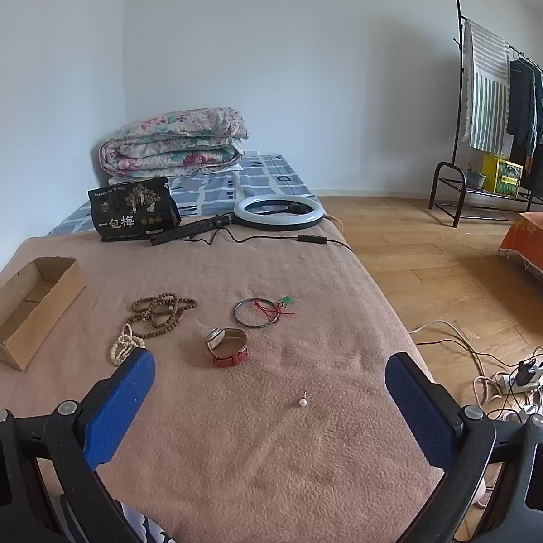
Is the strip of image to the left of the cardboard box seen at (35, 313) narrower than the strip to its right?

Yes.

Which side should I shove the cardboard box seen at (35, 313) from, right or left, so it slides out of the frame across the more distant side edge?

Left.

